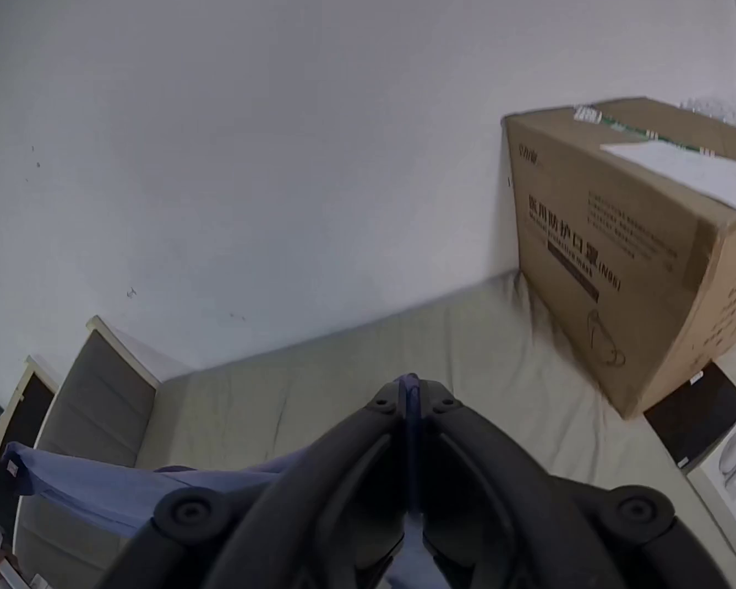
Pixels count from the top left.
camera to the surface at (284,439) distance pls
78.2 cm
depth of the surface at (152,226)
76.0 cm
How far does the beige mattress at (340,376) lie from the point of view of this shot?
88.6 cm
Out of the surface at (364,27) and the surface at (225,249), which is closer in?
The surface at (364,27)
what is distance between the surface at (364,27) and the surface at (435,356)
83.1 cm
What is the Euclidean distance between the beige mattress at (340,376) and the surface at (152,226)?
69.4 cm
